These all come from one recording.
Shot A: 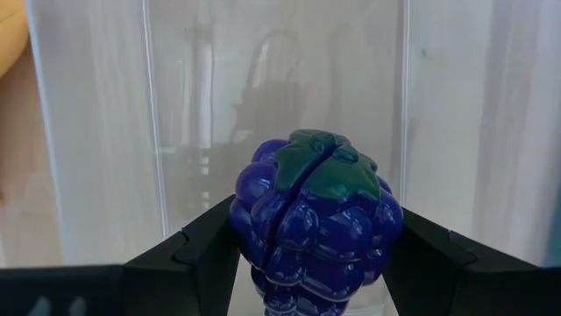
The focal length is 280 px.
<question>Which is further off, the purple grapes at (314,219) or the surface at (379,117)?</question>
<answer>The surface at (379,117)</answer>
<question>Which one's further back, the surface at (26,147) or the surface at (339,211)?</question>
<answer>The surface at (26,147)</answer>
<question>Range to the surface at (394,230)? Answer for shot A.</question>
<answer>7.2 cm</answer>
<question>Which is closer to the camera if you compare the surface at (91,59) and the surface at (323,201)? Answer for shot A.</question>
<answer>The surface at (323,201)</answer>
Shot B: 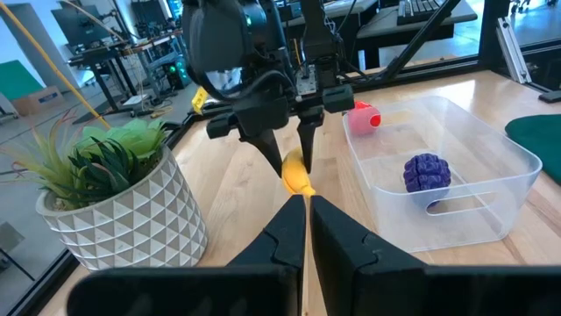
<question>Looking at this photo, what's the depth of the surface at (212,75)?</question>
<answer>24.2 cm</answer>
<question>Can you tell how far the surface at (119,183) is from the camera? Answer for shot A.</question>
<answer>13.1 cm</answer>
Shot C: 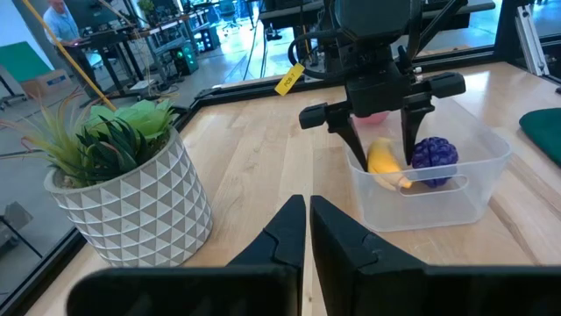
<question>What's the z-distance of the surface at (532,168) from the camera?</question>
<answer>33.9 cm</answer>
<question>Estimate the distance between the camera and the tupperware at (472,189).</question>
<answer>26.4 cm</answer>
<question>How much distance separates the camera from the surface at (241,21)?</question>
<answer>469.6 cm</answer>
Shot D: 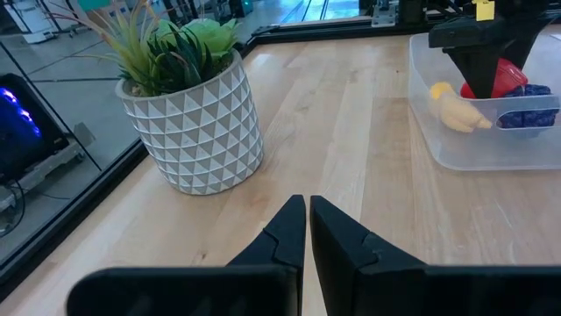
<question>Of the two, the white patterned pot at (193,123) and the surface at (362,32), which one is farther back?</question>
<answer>The surface at (362,32)</answer>
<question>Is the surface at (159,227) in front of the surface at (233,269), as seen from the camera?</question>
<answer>Nope</answer>
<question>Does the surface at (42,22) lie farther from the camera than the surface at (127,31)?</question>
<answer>Yep</answer>
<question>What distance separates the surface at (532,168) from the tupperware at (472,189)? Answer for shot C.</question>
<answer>14.6 cm</answer>
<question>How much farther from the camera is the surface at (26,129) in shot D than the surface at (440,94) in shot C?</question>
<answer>142.3 cm</answer>
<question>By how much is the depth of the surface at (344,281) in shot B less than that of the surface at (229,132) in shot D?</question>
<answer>22.8 cm</answer>
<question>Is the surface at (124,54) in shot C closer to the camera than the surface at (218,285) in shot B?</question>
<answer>Nope</answer>
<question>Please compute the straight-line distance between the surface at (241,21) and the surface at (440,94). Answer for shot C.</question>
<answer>501.0 cm</answer>
